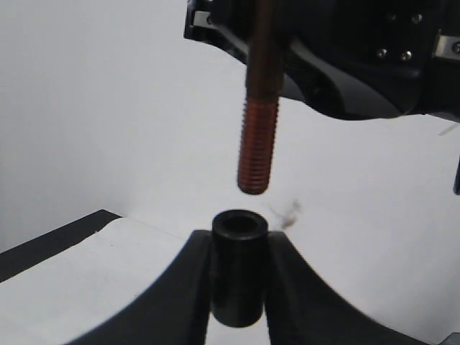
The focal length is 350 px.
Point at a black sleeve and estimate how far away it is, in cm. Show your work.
Location: (238, 276)
Endpoints: (239, 327), (241, 210)
Size in pixels = sqrt((241 - 239)^2 + (327 - 210)^2) = 117 px
Real size: about 3.6 cm
Distance = focal length * real size / size in pixels = 350 * 3.6 / 117 = 10.8 cm
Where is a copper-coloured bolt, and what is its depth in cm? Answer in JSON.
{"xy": [258, 122], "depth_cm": 9.2}
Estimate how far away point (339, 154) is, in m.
0.647
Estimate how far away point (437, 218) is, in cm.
61.4
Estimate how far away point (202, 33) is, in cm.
17.7
